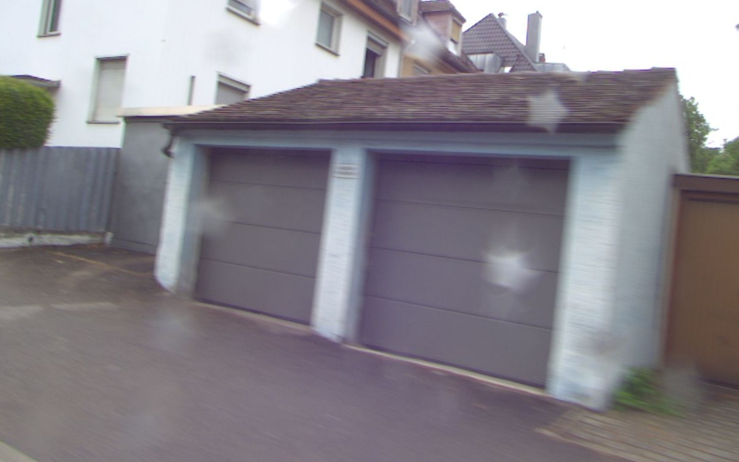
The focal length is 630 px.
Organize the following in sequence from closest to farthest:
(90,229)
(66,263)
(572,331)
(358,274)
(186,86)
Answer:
1. (572,331)
2. (358,274)
3. (66,263)
4. (90,229)
5. (186,86)

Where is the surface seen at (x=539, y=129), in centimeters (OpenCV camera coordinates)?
(157, -90, 566)

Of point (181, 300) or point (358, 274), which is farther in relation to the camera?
point (181, 300)

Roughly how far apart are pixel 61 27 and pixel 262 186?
9657mm

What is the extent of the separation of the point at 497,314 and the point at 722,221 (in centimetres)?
370

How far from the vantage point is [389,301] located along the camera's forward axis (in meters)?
7.04

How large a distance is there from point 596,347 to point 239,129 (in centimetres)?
483

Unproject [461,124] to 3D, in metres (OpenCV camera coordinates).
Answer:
(0.91, -1.01, 6.10)

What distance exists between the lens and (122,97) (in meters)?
13.7

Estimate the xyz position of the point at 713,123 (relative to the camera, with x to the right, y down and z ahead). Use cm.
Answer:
(1731, -521, 3052)

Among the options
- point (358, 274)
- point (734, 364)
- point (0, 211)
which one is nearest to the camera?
point (358, 274)

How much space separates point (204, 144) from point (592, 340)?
5.51 meters

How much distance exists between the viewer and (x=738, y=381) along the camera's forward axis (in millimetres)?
7630

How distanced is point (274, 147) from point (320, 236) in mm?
1205

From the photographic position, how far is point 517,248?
6.28m

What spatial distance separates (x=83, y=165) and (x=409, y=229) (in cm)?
643

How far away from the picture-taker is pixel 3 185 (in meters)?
9.72

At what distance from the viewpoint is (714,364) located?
778cm

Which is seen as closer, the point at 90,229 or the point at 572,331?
the point at 572,331

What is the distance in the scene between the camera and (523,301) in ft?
20.3

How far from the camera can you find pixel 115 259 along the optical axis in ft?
32.2

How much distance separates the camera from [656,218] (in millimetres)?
7328

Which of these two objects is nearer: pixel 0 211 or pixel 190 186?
pixel 190 186
